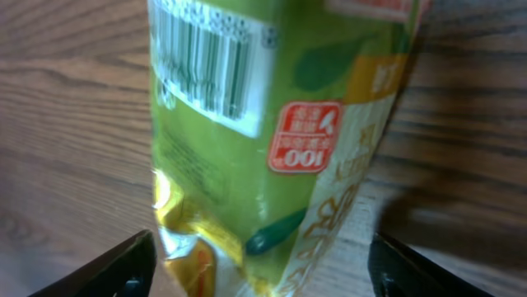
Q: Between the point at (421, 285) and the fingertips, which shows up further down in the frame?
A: the point at (421, 285)
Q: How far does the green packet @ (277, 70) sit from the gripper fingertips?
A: 6.5 centimetres
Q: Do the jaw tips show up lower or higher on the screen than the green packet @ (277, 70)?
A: lower
